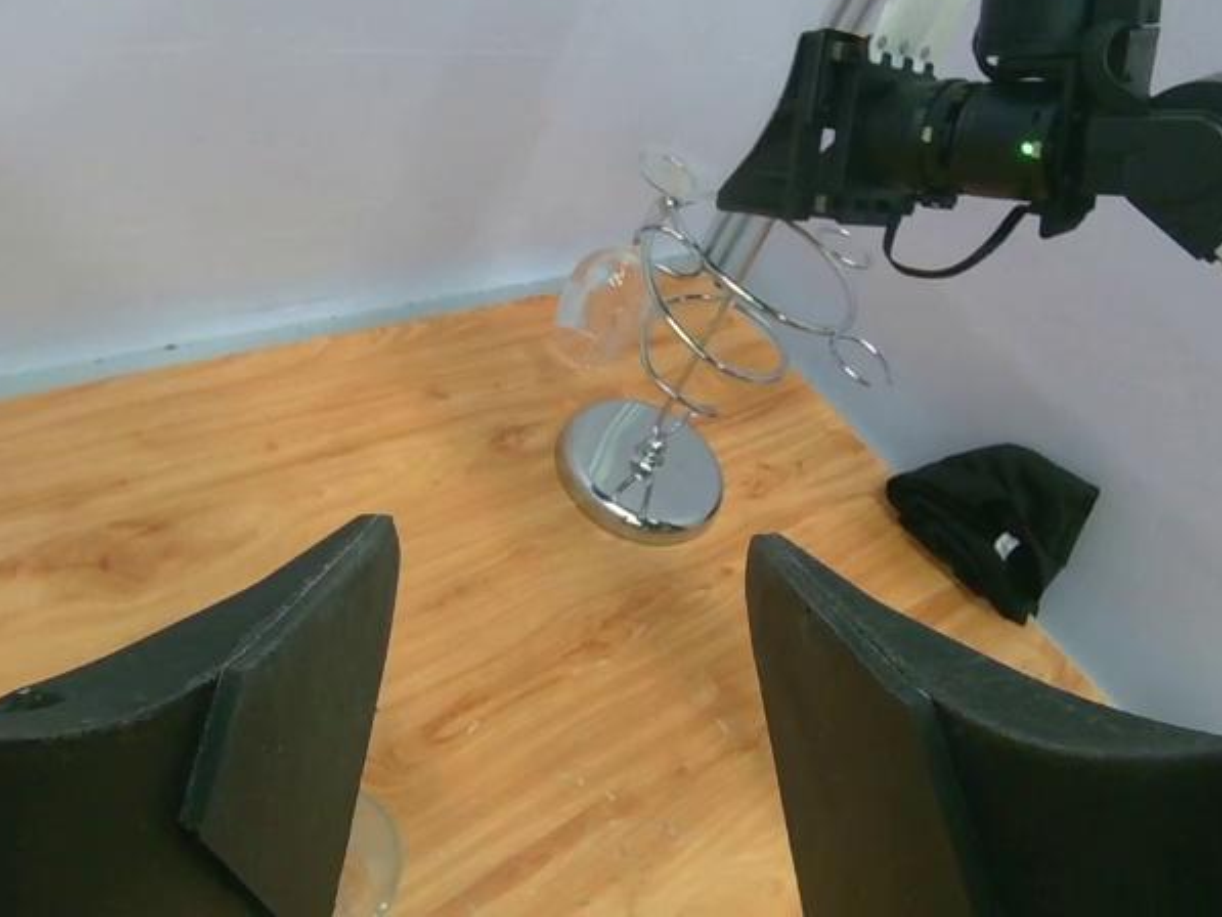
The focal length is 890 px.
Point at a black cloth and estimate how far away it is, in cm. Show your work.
Position in the image: (993, 506)
Edges: (917, 471), (1066, 561)
Apparent size = √((1066 - 917)² + (561 - 471)²) = 174 px
Physical size ≈ 15.1 cm
Depth = focal length × physical size / apparent size = 890 × 15.1 / 174 = 77.2 cm
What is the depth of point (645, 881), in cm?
53.1
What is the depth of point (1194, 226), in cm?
36.6
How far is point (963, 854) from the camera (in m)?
0.066
